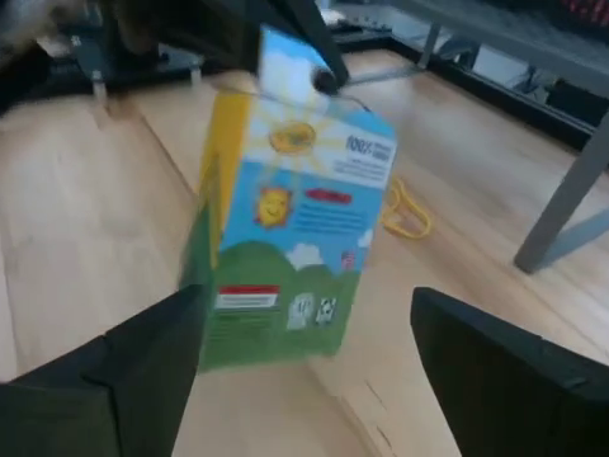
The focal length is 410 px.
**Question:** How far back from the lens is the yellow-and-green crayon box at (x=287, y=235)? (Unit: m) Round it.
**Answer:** 0.14 m

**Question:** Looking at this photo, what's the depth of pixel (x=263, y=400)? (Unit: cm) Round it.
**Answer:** 21 cm

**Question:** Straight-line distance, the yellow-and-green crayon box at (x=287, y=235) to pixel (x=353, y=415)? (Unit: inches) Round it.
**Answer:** 5 in

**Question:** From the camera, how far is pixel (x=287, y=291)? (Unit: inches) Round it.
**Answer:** 6 in

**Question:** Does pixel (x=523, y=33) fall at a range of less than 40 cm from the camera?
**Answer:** yes

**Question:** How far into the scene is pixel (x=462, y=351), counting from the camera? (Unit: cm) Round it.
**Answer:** 8 cm

